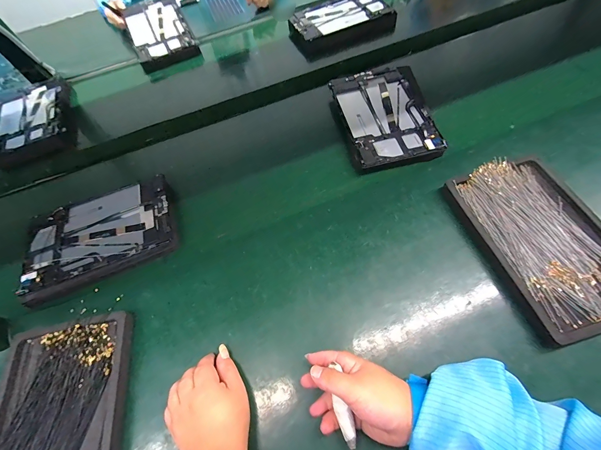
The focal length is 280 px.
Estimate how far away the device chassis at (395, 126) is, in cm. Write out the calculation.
Edge pixels: (366, 70), (405, 165)
Real size ≈ 19.6 cm
Apparent size = √((405 − 366)² + (165 − 70)²) = 103 px
Depth = focal length × real size / apparent size = 280 × 19.6 / 103 = 53.3 cm
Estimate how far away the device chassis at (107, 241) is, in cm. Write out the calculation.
Edge pixels: (21, 269), (173, 206)
Real size ≈ 27.5 cm
Apparent size = √((173 − 21)² + (269 − 206)²) = 165 px
Depth = focal length × real size / apparent size = 280 × 27.5 / 165 = 46.7 cm
